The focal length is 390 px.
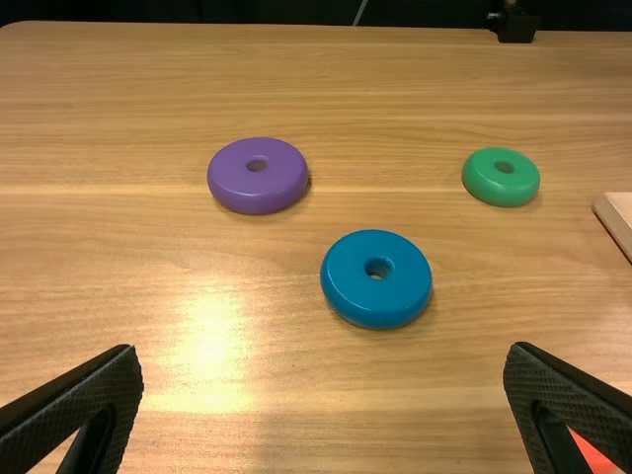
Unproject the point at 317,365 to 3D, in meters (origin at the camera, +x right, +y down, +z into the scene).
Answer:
(-0.001, 0.070, 0.207)

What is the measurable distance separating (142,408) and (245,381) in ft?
0.168

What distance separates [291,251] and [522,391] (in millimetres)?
197

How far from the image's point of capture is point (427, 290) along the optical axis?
0.220m

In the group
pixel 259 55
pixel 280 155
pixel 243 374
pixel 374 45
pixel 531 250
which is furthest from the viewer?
pixel 374 45

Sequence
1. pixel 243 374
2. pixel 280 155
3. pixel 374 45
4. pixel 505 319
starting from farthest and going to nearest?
1. pixel 374 45
2. pixel 280 155
3. pixel 505 319
4. pixel 243 374

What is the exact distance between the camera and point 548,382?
0.068 meters

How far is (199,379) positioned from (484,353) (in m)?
0.155

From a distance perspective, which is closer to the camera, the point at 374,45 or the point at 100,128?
the point at 100,128

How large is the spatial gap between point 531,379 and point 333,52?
1.592 feet

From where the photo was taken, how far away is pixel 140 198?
0.961 feet

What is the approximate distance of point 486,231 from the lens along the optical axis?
279mm

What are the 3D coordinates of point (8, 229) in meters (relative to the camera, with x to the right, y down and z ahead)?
(-0.218, -0.004, 0.268)

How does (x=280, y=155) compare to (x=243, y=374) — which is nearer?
(x=243, y=374)

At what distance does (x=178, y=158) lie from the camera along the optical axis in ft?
1.076

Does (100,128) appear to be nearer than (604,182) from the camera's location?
No

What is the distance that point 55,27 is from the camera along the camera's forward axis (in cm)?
51.7

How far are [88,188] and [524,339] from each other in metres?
0.324

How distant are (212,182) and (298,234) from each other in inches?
2.92

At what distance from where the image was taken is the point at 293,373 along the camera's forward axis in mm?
204

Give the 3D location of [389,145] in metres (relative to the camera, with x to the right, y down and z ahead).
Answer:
(0.063, -0.081, 0.348)

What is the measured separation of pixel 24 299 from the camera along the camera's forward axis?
0.756 feet

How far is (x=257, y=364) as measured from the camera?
207mm
